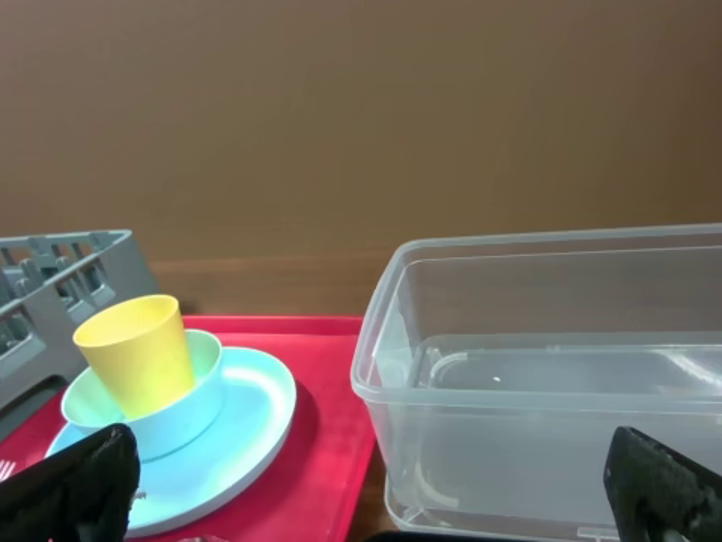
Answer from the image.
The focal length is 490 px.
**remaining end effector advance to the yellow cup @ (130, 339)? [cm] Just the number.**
21.0

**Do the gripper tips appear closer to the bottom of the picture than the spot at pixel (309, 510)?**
no

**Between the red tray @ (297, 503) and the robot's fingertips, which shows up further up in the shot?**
the robot's fingertips

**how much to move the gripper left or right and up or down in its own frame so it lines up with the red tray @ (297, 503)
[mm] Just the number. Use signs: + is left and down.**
47, 186

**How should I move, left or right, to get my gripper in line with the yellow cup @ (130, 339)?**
left

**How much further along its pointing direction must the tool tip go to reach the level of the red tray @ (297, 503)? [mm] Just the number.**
142

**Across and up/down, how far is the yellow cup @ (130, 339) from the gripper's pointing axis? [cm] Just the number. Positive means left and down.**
16.7, 11.1

